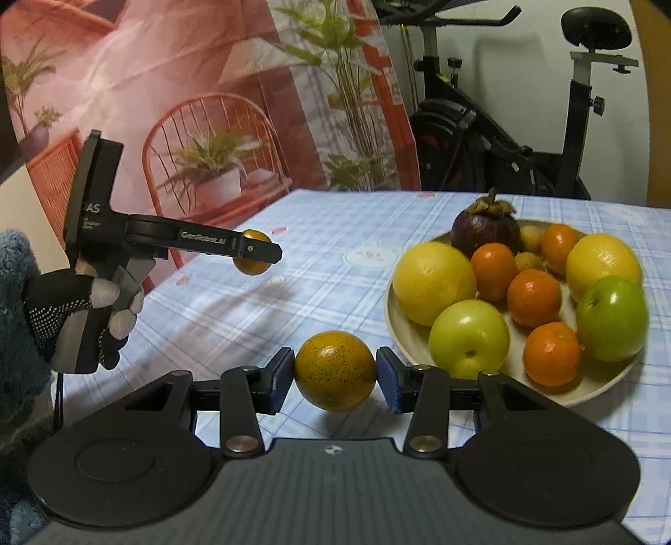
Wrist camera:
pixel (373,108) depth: 95.2 cm
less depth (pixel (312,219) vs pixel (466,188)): pixel (312,219)
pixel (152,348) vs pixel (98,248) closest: pixel (98,248)
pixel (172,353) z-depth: 27.5 cm
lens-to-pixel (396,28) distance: 112.7 cm
